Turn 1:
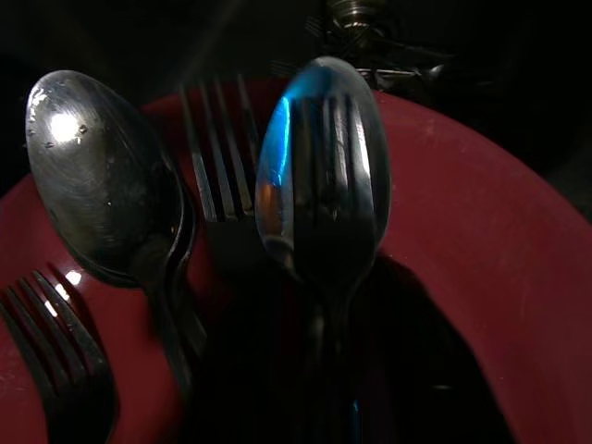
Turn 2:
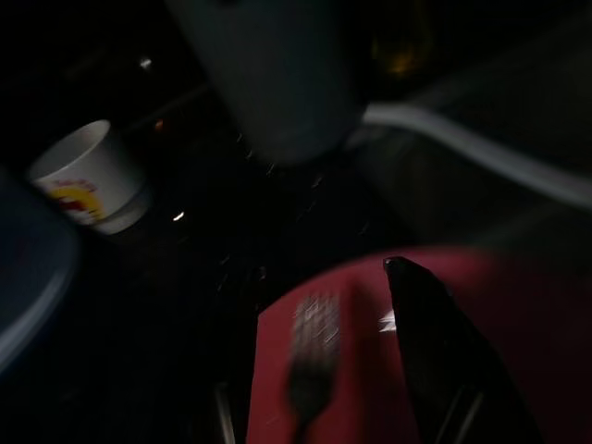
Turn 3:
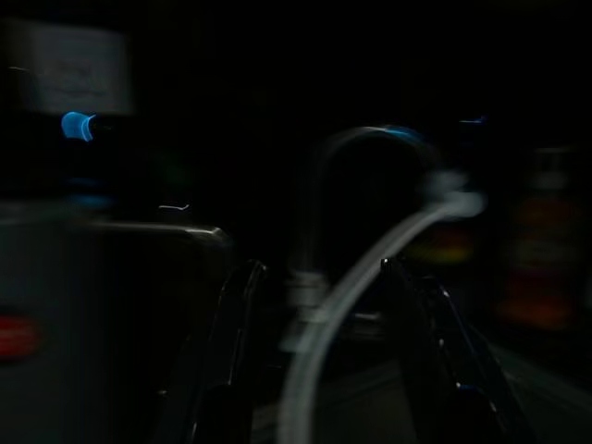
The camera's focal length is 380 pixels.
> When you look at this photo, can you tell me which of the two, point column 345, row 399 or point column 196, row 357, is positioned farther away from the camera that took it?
point column 345, row 399
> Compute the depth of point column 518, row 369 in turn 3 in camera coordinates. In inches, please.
20.6
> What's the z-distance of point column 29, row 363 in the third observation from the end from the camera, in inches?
4.1
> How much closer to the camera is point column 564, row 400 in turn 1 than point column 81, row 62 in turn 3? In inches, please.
11.7
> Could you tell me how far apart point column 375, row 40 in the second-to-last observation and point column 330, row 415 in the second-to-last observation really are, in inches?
13.3
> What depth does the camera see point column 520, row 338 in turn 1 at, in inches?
4.0
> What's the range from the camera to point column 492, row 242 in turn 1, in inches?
4.2
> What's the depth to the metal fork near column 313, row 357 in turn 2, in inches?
7.0
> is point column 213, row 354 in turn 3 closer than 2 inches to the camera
no
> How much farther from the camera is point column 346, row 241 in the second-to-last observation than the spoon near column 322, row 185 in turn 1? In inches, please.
6.6
